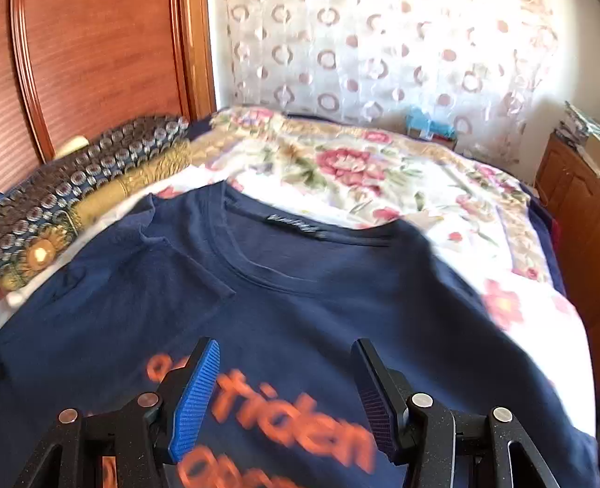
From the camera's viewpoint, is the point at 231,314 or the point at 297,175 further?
the point at 297,175

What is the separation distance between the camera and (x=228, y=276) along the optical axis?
0.190 metres

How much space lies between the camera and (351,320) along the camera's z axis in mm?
165

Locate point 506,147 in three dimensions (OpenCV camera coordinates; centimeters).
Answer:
(131.3, -65.1, 142.3)

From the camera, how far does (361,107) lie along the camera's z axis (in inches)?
67.45

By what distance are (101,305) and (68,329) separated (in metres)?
0.033

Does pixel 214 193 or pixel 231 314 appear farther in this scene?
pixel 214 193

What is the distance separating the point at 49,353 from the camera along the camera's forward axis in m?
0.132

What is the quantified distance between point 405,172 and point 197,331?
0.898 meters

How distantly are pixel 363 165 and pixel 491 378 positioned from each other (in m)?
0.867

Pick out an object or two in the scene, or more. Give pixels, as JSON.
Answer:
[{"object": "wooden wardrobe", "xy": [53, 63]}]

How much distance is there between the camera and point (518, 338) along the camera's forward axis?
15.5 cm

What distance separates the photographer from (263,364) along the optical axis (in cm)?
14.7

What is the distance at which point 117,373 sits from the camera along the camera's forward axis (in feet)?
0.440

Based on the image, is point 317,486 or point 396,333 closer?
point 317,486

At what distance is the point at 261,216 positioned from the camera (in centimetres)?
24.4

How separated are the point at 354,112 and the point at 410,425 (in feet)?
6.391

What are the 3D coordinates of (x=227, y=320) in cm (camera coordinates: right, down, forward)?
(-4.3, 4.6, 16.5)
